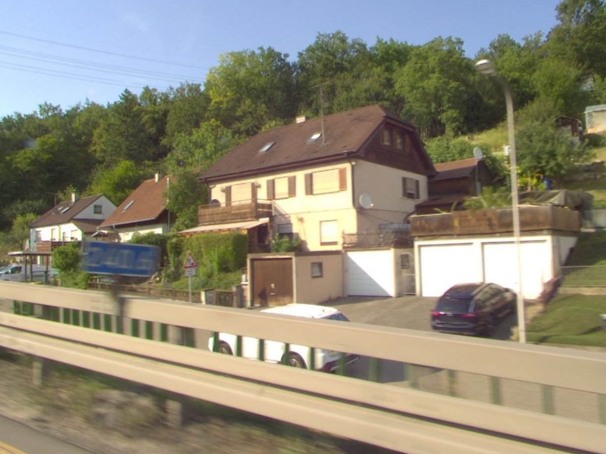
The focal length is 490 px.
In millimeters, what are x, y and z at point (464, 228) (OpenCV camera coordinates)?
(7055, 57, 20952)

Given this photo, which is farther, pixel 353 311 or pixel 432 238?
pixel 432 238

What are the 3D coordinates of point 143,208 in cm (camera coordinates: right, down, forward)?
(-1350, -153, 4249)

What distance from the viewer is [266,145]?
33870mm

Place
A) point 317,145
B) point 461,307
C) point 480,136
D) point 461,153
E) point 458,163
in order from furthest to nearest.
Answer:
1. point 480,136
2. point 461,153
3. point 458,163
4. point 317,145
5. point 461,307

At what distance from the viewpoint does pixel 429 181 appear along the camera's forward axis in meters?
33.3

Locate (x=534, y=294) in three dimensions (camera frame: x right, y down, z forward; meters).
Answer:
(9.39, 2.64, 19.31)

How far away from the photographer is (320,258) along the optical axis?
23530 mm

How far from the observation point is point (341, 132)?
29.2m

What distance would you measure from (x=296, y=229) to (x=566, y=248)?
47.4 feet

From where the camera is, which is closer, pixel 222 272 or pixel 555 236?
pixel 555 236

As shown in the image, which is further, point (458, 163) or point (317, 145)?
point (458, 163)

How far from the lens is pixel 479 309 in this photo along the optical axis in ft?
49.9

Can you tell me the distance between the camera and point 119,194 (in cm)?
6515

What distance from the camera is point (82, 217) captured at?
54.0m

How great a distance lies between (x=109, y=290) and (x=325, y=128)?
27897mm

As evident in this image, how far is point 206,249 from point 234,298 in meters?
4.66

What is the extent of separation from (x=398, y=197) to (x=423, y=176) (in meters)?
3.99

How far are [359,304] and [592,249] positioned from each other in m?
10.7

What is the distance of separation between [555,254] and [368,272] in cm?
861

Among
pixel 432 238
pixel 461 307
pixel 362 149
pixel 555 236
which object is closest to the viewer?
pixel 461 307

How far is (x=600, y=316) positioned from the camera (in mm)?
13925

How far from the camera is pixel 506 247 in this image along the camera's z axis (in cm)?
2012
